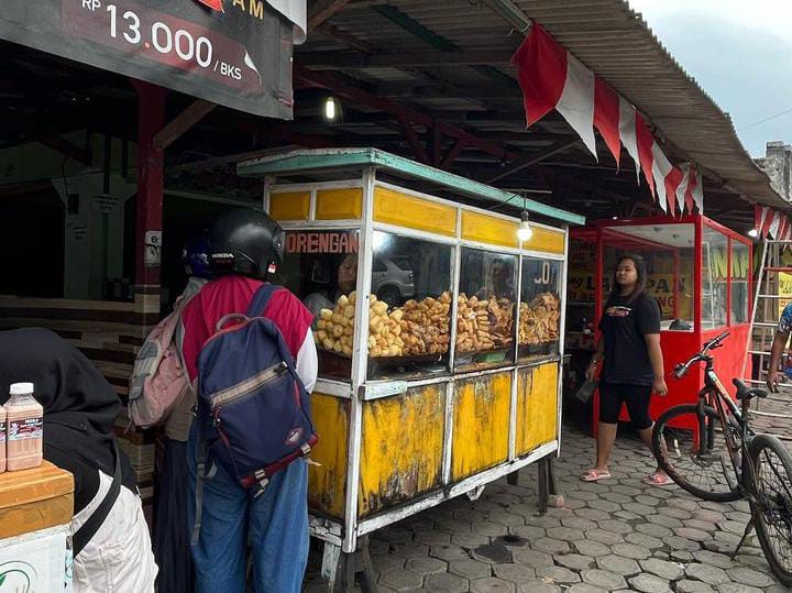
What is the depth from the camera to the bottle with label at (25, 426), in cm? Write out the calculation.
Opposite edges: (21, 382), (25, 470)
True size across the line of sight ≈ 18.5 cm
Size in the image = sqrt((25 - 21)^2 + (470 - 382)^2) = 88 px
Focal length ≈ 620 px
Depth = focal length * true size / size in the image = 620 * 18.5 / 88 = 130.3 cm
